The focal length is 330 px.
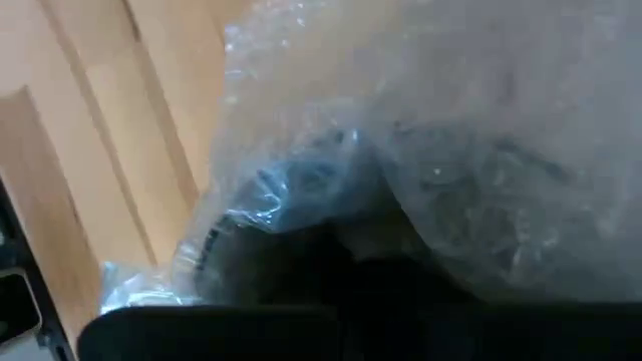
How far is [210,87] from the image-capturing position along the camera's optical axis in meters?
0.139

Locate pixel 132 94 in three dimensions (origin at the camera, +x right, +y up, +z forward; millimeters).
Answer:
(-85, 40, 147)

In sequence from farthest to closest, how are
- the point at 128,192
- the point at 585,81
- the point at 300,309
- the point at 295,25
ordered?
the point at 128,192 → the point at 295,25 → the point at 585,81 → the point at 300,309

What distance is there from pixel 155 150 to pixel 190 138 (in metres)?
0.019

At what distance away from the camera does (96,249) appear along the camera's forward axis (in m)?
0.168

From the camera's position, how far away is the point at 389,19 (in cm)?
12.0

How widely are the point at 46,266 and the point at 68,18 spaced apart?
0.425ft

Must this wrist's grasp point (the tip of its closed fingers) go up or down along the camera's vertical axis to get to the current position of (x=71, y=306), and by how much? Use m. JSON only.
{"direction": "down", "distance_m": 0.051}

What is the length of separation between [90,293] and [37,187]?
6.2 cm

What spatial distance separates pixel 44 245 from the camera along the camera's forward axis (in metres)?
0.174

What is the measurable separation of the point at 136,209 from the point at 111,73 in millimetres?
64

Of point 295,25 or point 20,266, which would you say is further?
point 20,266

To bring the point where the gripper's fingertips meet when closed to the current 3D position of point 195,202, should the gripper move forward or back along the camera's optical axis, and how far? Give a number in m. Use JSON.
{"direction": "forward", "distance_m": 0.042}

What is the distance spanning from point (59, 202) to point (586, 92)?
9.14 inches

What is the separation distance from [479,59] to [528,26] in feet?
0.058

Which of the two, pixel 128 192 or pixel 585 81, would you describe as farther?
pixel 128 192

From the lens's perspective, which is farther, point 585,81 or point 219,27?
point 219,27

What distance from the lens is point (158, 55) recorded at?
5.54 inches

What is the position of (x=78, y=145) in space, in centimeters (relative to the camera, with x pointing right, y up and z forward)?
(-11.8, 1.8, 15.8)

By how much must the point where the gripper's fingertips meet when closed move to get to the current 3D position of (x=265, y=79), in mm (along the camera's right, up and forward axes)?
(-33, 61, 25)

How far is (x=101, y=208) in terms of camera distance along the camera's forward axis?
16.2 cm

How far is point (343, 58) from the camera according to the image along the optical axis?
0.402 ft

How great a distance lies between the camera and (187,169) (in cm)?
14.9

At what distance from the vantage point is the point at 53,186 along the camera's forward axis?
16.5 centimetres

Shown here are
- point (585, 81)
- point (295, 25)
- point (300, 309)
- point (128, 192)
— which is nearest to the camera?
point (300, 309)

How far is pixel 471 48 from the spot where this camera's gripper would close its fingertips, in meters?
0.076

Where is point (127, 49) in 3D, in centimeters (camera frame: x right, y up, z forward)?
(-8.5, 5.9, 14.3)
